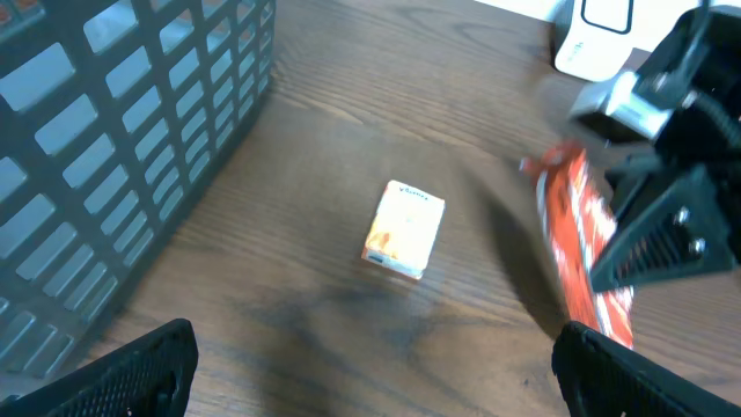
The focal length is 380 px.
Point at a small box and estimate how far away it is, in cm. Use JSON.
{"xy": [400, 241], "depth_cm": 30.4}
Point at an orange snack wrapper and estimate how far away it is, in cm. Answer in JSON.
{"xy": [577, 219], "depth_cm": 21.7}
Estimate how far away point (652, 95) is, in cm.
20.4
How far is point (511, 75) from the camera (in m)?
0.492
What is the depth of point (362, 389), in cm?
26.3
